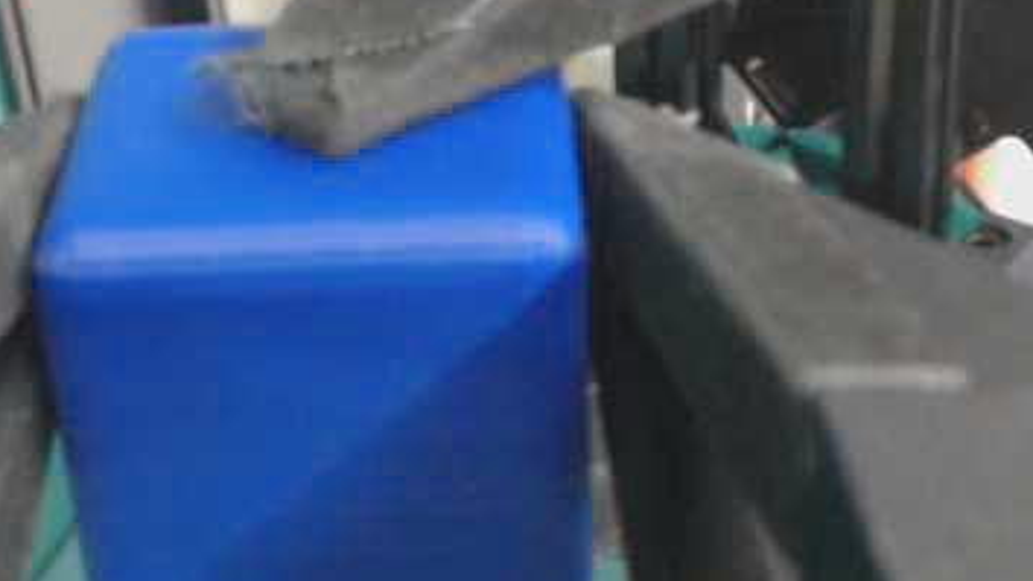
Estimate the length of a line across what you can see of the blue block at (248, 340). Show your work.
True size ≈ 3.7 cm
Edge pixels: (43, 345), (588, 332)
Apparent size = √((588 - 43)² + (345 - 332)²) = 545 px
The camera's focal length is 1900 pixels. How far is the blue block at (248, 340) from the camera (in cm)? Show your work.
Distance from the camera = focal length × true size / apparent size = 1900 × 3.7 / 545 = 12.9 cm
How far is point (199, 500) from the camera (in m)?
0.134
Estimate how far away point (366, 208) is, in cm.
12.9
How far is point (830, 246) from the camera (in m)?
0.114
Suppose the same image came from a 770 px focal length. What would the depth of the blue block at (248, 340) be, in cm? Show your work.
Distance from the camera = focal length × true size / apparent size = 770 × 3.7 / 545 = 5.2 cm
